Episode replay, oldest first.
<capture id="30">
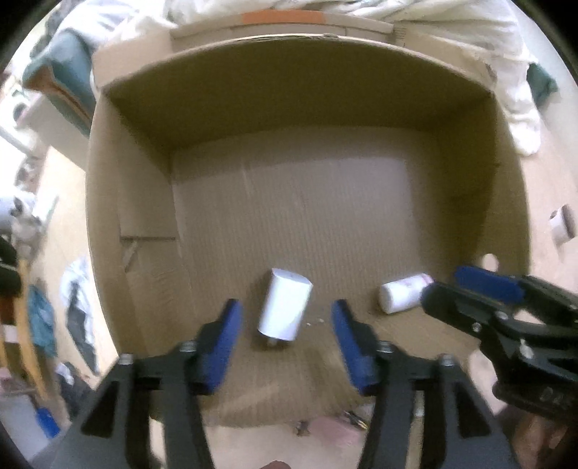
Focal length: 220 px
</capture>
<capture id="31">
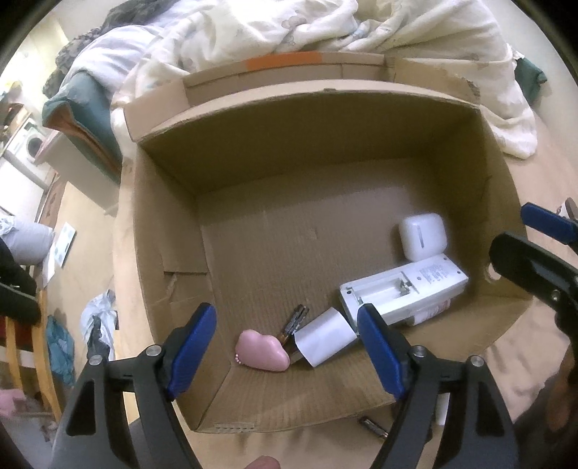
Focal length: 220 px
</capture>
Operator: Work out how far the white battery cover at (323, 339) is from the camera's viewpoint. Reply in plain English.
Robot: The photo places the white battery cover at (323, 339) at a depth of 6.1 inches.
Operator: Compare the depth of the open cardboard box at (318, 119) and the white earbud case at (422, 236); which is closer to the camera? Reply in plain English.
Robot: In the comparison between the open cardboard box at (318, 119) and the white earbud case at (422, 236), the closer to the camera is the open cardboard box.
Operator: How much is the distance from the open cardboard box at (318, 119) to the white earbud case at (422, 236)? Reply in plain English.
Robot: Going straight from the open cardboard box at (318, 119) to the white earbud case at (422, 236) covers 5.5 inches.
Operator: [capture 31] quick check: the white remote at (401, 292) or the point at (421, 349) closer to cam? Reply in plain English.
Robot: Weighing the white remote at (401, 292) against the point at (421, 349) for camera distance, the nearer is the point at (421, 349).
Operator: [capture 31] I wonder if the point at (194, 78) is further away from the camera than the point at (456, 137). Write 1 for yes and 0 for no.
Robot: 1
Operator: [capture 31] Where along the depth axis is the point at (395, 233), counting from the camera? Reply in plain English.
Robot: In camera coordinates, the point at (395, 233) has a depth of 8.0 inches.
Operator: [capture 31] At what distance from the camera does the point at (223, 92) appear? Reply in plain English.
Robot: The depth at the point at (223, 92) is 9.0 inches.
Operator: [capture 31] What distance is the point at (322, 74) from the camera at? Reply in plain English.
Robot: The estimated depth of the point at (322, 74) from the camera is 9.2 inches.
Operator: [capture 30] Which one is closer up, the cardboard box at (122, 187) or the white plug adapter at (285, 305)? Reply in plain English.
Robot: The cardboard box at (122, 187) and the white plug adapter at (285, 305) differ in depth, and the closer of them is the cardboard box.
